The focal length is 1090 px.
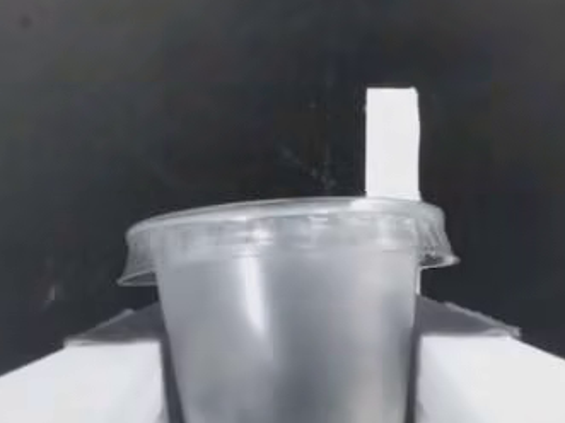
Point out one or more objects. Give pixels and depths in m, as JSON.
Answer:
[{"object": "cup", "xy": [284, 352], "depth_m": 0.104}]

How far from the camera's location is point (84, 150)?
0.590 feet

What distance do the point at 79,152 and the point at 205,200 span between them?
0.02m

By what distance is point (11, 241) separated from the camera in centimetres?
17.3

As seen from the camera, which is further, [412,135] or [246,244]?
[412,135]

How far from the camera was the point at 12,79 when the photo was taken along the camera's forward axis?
18.6 cm

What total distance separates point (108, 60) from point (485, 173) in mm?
66

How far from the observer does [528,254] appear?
0.17 m

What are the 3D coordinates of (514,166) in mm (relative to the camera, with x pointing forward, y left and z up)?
(175, -37, 7)

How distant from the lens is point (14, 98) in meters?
0.18

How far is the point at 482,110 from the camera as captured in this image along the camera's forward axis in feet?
0.59

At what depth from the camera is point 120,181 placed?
6.96 inches

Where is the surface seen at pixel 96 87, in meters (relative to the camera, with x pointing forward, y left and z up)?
(0.185, 0.031, 0.021)

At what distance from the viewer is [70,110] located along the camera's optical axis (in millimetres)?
183

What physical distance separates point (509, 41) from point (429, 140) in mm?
24

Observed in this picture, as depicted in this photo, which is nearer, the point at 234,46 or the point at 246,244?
the point at 246,244
